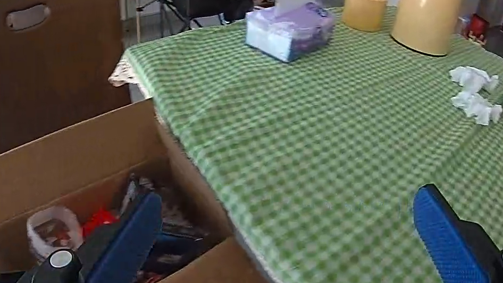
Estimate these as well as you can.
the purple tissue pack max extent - 0.157 meters.
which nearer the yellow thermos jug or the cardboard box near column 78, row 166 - The cardboard box.
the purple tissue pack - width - 0.079 meters.
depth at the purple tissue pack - 0.504 meters.
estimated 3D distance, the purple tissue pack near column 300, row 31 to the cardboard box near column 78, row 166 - 0.375 meters.
